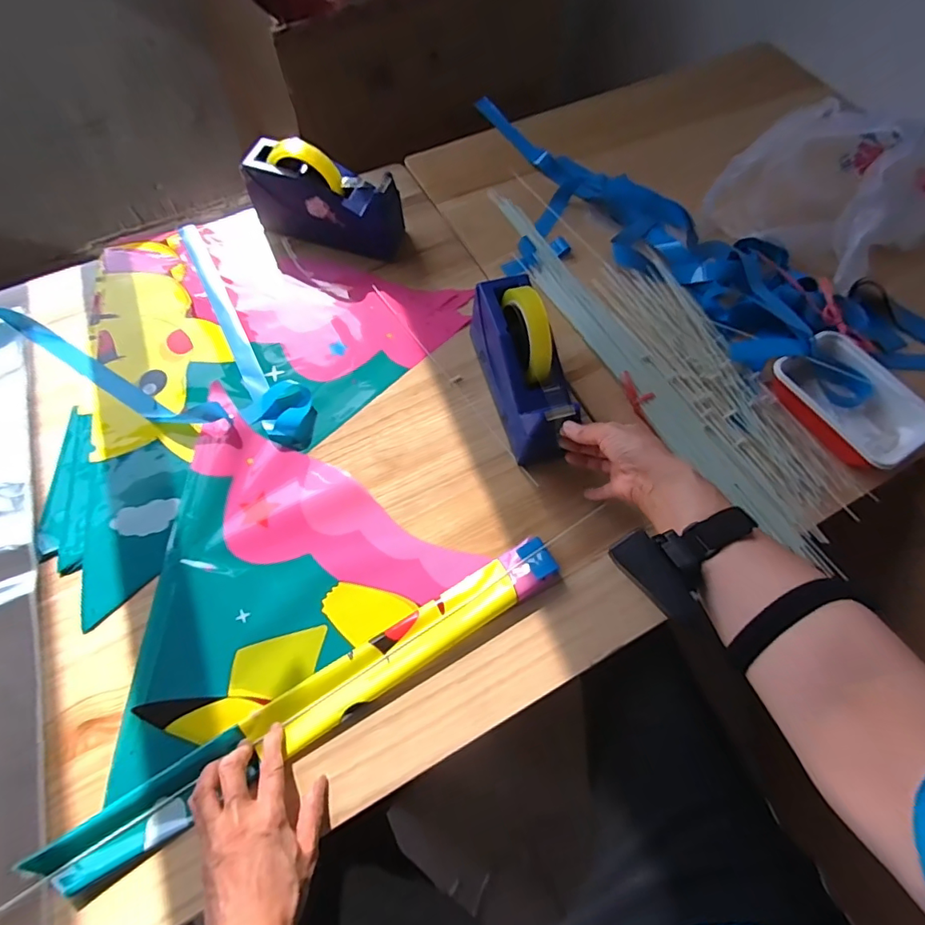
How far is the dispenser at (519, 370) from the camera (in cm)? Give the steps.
Edges: (493, 280), (555, 459)
Physical span ≈ 21.6 cm
Span in the image = sqrt((555 - 493)^2 + (459 - 280)^2) = 189 px
Focal length ≈ 510 px
Depth = focal length * physical span / span in the image = 510 * 21.6 / 189 = 58.3 cm
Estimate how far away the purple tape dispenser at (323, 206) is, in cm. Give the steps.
Edges: (240, 170), (403, 213)
Physical span ≈ 23.2 cm
Span in the image = sqrt((403 - 240)^2 + (213 - 170)^2) = 169 px
Depth = focal length * physical span / span in the image = 510 * 23.2 / 169 = 70.0 cm
